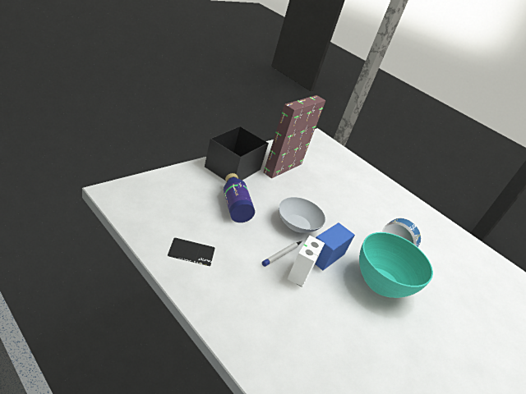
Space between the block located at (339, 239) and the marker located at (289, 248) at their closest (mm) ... 30
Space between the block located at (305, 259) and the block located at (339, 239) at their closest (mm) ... 14
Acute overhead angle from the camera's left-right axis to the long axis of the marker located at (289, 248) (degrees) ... 46
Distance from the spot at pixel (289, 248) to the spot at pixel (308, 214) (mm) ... 140
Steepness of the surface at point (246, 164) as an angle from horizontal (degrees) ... 90
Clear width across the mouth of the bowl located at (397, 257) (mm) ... 144
